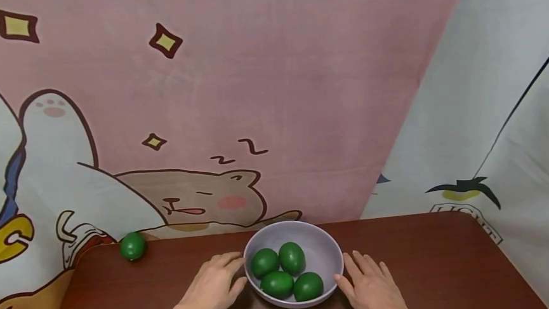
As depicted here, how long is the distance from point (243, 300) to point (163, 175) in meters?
0.345

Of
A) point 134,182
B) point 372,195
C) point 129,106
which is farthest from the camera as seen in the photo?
point 372,195

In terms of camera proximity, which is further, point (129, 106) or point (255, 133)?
point (255, 133)

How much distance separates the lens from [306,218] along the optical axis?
2.415 ft

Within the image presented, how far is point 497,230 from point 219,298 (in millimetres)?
651

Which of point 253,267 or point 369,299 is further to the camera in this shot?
point 253,267

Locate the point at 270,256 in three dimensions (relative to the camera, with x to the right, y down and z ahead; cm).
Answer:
(-0.8, 24.7, 63.6)

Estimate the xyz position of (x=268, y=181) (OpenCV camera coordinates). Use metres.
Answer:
(-0.012, 0.061, 0.607)

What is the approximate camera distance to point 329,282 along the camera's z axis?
612mm

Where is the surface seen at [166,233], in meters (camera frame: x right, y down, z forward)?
(-0.276, 0.222, 0.724)

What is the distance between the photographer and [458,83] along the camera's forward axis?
1.602 feet

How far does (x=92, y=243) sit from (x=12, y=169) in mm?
344

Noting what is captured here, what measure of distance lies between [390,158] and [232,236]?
0.454 meters

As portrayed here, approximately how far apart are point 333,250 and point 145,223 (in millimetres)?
444

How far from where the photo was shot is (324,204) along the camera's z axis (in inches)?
27.54

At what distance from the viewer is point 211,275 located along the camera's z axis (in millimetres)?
480

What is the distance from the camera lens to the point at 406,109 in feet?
1.674

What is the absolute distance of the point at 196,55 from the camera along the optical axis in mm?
398

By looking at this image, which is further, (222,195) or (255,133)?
(222,195)

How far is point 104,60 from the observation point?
383mm

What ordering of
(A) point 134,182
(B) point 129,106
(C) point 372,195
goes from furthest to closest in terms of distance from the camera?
1. (C) point 372,195
2. (A) point 134,182
3. (B) point 129,106

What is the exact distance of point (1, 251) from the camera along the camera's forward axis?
46.6 centimetres

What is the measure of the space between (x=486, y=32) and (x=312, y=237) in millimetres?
471
